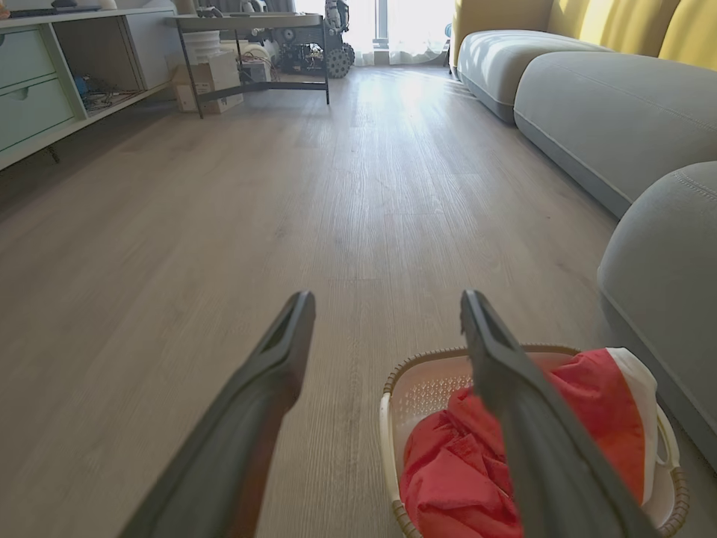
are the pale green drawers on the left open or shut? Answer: shut
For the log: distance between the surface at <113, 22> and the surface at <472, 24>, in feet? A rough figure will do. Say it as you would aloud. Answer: seven feet
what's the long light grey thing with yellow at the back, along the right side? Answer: It's a sofa.
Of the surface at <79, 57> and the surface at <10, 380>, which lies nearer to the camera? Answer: the surface at <10, 380>
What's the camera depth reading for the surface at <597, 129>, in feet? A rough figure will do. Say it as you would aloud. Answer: three feet
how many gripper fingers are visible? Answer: two
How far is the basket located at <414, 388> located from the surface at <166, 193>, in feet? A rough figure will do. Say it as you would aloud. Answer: four feet
